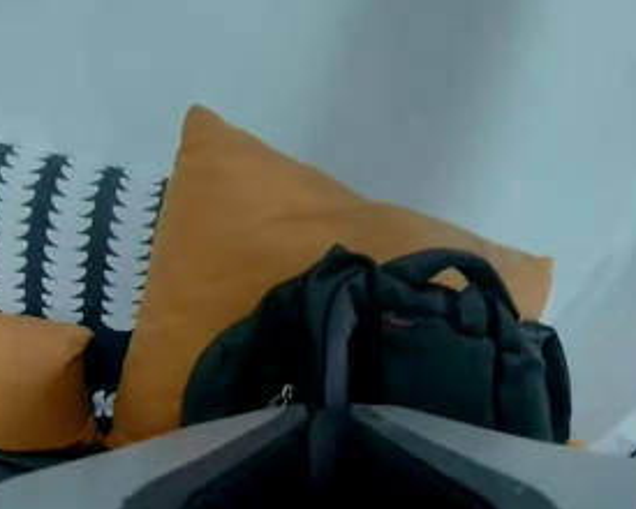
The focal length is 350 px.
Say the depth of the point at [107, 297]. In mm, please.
331 mm

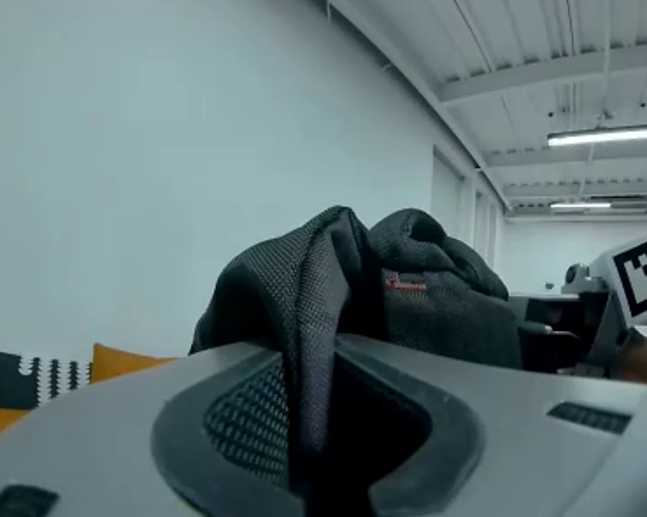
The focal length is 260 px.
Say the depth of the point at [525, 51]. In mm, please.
1226 mm

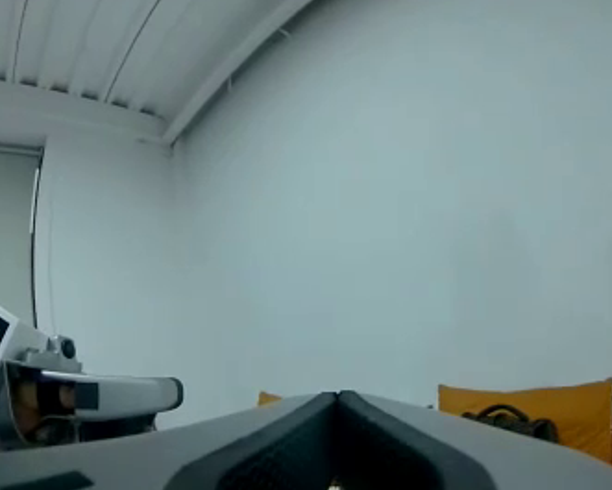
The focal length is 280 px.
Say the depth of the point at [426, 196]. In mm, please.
873 mm

